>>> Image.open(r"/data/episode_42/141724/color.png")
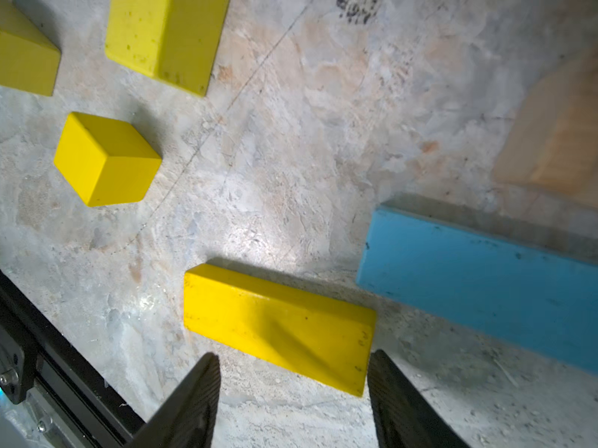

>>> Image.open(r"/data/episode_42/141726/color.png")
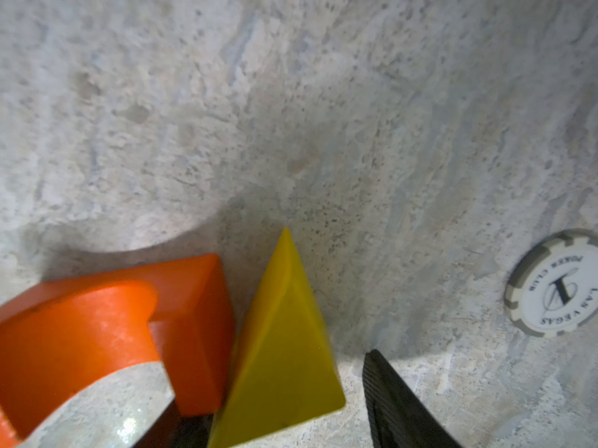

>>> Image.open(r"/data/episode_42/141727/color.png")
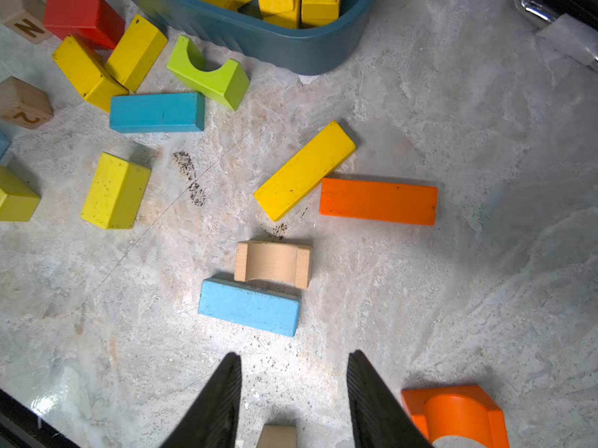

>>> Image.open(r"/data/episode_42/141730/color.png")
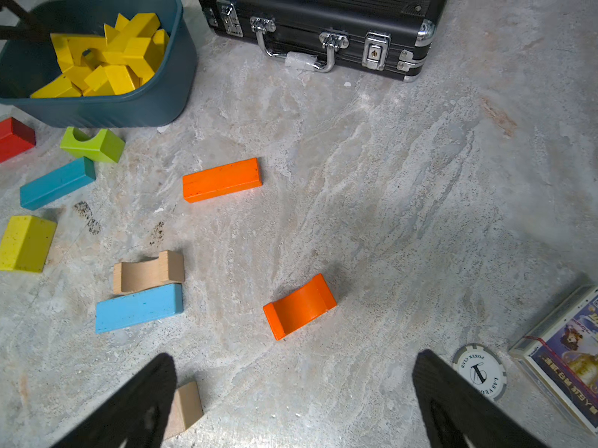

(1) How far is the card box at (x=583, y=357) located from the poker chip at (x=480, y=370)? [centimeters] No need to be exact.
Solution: 7
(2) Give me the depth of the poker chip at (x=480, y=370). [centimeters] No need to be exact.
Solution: 22
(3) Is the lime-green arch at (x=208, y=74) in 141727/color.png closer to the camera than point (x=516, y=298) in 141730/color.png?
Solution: yes
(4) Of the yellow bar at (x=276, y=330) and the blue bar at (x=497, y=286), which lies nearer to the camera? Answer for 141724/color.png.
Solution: blue bar
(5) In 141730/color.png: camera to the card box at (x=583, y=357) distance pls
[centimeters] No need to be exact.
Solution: 21
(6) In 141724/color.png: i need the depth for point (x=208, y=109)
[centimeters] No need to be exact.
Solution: 11
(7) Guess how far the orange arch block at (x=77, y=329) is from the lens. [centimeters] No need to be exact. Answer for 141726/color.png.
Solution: 6
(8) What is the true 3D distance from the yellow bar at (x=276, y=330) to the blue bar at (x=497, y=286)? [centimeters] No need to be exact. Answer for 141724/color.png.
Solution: 8
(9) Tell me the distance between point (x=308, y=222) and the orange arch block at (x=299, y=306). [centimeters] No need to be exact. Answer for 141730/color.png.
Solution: 8
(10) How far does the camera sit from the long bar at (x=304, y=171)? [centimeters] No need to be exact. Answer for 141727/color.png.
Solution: 21
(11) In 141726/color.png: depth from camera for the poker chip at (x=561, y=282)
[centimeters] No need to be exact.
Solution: 10
